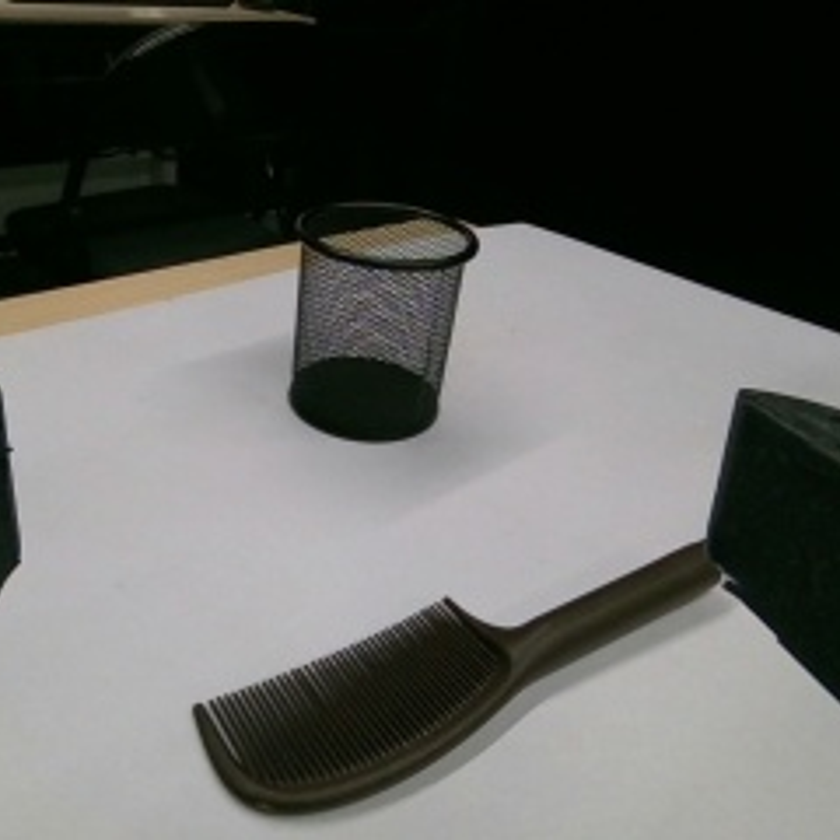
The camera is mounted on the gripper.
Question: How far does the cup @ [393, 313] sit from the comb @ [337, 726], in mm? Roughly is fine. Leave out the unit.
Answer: 189

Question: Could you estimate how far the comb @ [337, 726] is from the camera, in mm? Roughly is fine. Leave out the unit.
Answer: 243

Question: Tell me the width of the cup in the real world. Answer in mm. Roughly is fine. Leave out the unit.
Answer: 76

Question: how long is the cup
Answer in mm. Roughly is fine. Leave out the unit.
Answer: 126

